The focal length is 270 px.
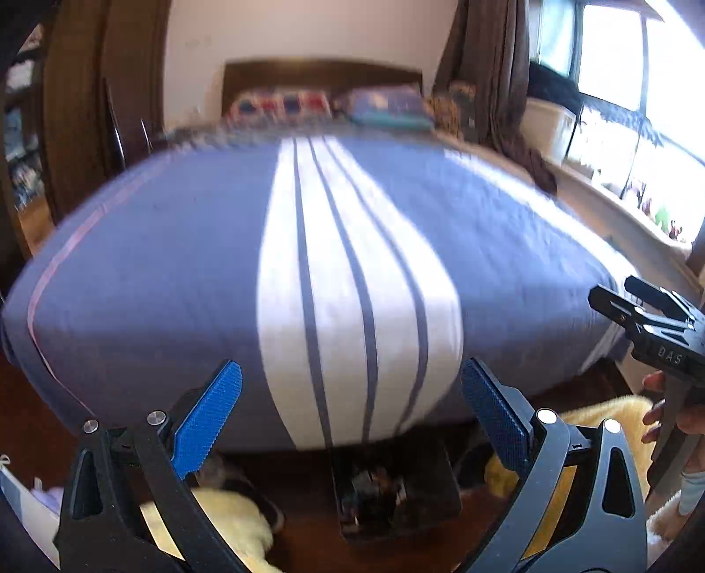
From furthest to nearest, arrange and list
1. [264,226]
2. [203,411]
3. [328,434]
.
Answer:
[264,226] > [328,434] > [203,411]

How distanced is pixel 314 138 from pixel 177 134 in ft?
3.689

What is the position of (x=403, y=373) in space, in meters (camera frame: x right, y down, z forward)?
(0.051, 0.090, 0.260)

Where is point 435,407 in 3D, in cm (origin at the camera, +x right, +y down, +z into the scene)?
(11.1, 16.5, 32.6)

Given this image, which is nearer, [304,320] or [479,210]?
[304,320]

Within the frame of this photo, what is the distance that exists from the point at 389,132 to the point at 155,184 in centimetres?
121.3

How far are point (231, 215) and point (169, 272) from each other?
0.479 feet

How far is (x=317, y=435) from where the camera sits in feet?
1.015

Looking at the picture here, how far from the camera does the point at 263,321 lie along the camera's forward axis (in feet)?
0.772

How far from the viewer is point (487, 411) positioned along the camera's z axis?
81 millimetres

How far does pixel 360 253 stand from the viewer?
314 millimetres

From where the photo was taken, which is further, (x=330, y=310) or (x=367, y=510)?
(x=367, y=510)

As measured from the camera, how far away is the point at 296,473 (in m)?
0.508

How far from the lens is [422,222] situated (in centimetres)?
39.7

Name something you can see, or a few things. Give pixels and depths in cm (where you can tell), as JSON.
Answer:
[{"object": "wide bed", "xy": [176, 264], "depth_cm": 27.3}, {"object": "dark open bin", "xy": [422, 506]}]

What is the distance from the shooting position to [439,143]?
4.051ft

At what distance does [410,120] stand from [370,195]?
1.391 m

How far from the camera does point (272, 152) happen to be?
2.343 feet
